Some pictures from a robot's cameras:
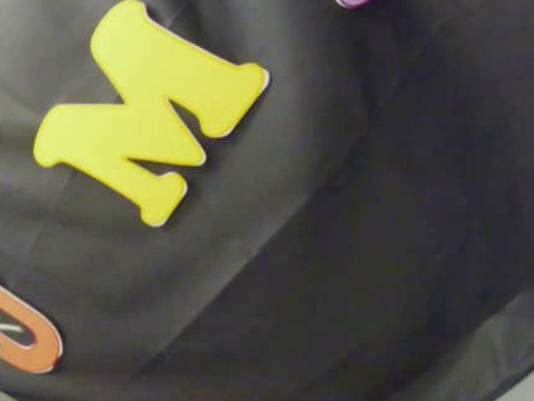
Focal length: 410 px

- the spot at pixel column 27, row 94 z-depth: 61.9 cm
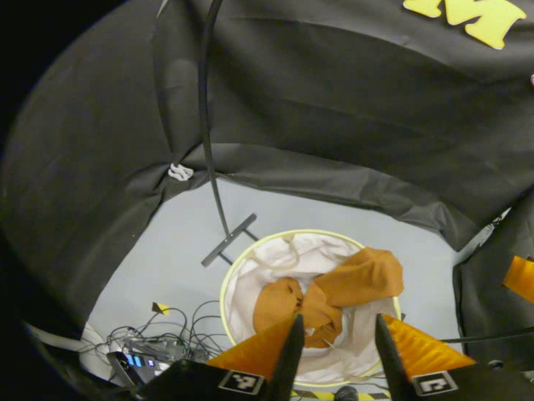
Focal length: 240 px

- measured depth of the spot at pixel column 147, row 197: 107.0 cm
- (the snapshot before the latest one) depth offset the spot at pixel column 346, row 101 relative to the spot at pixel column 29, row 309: -12.0 cm
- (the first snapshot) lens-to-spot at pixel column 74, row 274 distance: 70.5 cm
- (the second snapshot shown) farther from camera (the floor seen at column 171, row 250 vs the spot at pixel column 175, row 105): the floor seen at column 171, row 250
